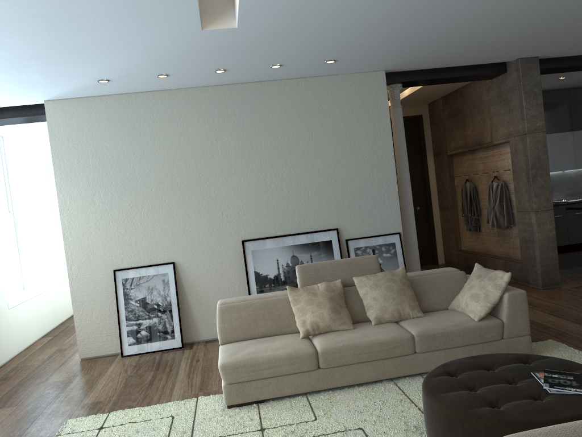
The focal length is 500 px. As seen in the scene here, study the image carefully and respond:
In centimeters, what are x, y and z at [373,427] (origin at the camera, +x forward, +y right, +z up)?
(330, 54, -137)

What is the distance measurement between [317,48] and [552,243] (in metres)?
4.06

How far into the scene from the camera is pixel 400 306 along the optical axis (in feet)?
14.5

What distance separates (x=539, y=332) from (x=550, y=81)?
528 cm

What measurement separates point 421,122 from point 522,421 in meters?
7.49

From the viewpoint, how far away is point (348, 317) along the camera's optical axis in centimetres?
437

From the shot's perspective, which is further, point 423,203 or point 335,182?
point 423,203

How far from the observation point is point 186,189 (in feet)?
19.5

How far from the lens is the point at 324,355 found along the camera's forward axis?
3.94m

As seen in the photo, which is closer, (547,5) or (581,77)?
(547,5)

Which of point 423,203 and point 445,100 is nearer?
point 445,100

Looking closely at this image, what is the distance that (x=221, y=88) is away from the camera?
597 centimetres

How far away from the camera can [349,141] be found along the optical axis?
243 inches

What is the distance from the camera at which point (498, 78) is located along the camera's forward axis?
22.8 feet

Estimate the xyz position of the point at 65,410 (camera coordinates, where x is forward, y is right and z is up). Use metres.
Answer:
(4.30, -1.93, -1.64)

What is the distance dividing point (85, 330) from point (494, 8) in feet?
17.7

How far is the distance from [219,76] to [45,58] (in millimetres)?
1839

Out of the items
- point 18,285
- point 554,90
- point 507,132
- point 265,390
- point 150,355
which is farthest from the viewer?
point 554,90

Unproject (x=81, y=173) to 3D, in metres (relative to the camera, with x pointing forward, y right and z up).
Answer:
(5.79, -2.41, 0.52)

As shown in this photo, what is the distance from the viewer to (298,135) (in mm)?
6098

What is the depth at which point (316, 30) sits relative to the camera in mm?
4402

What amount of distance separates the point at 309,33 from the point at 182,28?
3.76 feet

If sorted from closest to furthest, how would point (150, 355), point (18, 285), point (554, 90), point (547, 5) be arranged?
point (547, 5)
point (150, 355)
point (18, 285)
point (554, 90)
